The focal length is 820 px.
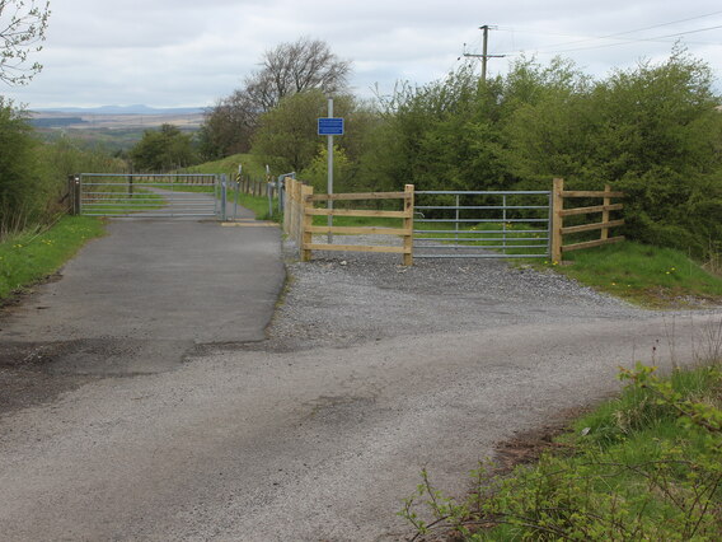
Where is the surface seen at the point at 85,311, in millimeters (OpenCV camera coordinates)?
(-3939, 573, 11710)

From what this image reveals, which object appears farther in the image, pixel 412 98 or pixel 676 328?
pixel 412 98

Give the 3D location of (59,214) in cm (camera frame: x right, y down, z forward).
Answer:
(-945, -177, 2560)

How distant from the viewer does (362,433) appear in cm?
663

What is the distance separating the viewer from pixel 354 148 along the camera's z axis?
136ft

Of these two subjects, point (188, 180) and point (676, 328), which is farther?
point (188, 180)

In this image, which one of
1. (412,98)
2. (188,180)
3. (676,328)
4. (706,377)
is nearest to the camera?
(706,377)

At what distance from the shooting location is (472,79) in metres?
27.9

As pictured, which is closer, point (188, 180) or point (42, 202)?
point (42, 202)

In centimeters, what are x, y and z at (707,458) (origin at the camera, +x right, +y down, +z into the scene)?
(193, 105, 459)

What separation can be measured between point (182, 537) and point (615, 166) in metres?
15.1

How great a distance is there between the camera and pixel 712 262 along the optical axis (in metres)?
17.1

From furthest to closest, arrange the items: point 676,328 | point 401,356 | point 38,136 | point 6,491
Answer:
point 38,136, point 676,328, point 401,356, point 6,491

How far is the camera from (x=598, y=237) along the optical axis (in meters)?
18.7

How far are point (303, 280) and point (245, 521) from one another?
33.1ft

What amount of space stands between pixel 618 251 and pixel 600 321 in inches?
241

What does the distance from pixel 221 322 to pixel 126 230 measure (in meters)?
13.5

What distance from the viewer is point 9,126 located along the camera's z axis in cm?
2186

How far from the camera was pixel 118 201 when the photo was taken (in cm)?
2873

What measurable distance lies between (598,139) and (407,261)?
507cm

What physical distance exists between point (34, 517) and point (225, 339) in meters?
5.29

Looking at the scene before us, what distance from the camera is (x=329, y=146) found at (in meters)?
18.8

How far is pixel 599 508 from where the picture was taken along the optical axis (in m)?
4.40
